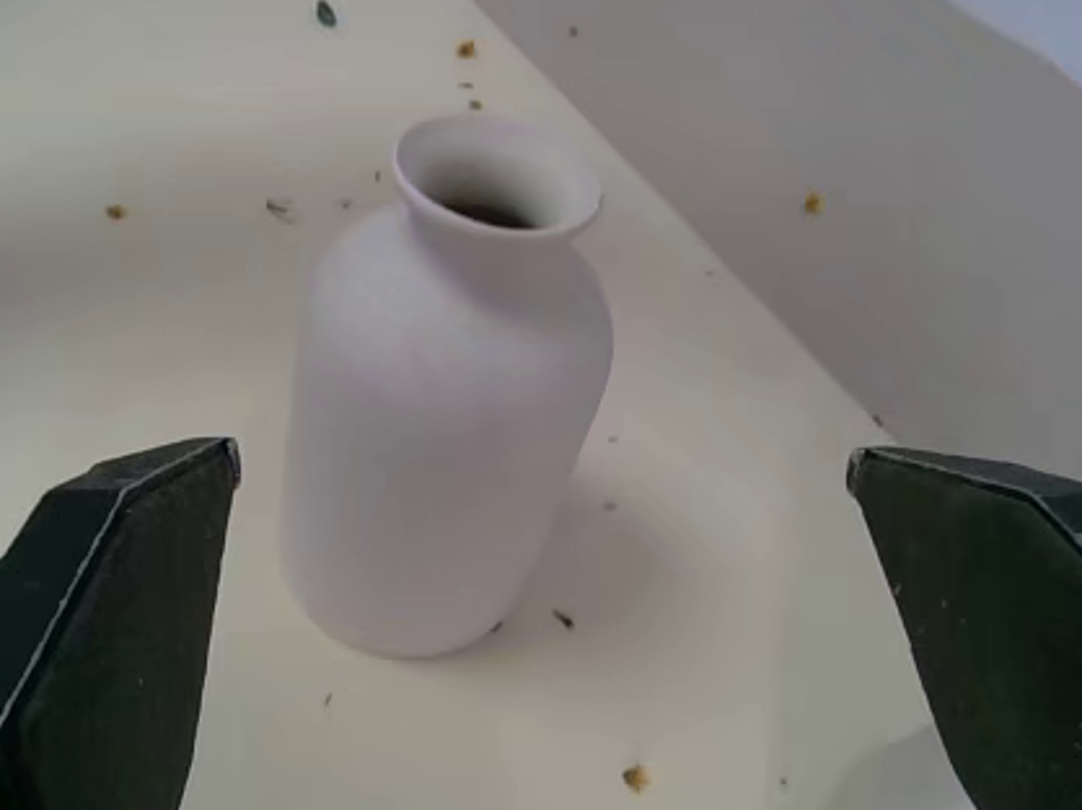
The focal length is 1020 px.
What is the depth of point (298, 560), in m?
0.281
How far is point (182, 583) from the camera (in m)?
0.089
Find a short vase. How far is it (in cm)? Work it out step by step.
Position in the image: (443, 425)
Edges: (298, 350), (592, 423)
Apparent span = √((592 − 298)² + (423 − 350)²) = 303 px
Physical span ≈ 7.1 cm
Depth = focal length × physical span / apparent span = 1020 × 7.1 / 303 = 23.9 cm
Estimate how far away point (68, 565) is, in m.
0.070
